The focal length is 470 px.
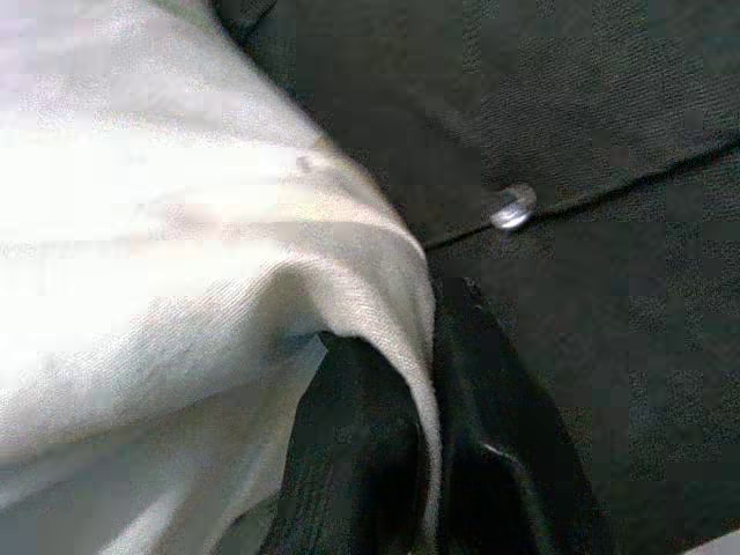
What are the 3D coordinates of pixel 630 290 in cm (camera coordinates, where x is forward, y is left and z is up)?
(13.5, -7.4, -0.5)

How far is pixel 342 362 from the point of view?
66 mm

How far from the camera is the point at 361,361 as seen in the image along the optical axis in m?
0.066

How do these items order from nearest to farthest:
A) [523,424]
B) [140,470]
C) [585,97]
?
[523,424] → [140,470] → [585,97]

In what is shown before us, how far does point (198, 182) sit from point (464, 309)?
6.4 centimetres

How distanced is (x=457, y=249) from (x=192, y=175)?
0.107 m

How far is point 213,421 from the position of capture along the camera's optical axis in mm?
85

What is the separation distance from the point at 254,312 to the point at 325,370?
0.013 meters

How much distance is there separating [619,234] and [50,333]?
5.31 inches

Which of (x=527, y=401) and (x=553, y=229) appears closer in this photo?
(x=527, y=401)

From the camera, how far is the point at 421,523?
6.5cm

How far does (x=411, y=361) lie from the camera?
66mm

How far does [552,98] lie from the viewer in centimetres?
13.6

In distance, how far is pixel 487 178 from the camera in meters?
0.164

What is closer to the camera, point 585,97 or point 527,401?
point 527,401

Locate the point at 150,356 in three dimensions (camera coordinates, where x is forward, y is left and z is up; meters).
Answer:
(0.063, 0.029, -0.011)

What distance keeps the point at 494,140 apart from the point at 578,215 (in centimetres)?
3.7

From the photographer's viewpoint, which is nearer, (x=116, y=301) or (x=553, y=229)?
(x=116, y=301)

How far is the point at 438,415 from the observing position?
0.065m

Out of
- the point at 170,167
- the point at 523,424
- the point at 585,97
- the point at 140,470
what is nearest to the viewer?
the point at 523,424

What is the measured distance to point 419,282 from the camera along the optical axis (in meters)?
0.077

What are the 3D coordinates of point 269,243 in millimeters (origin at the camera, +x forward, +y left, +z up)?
(69, 15, 4)
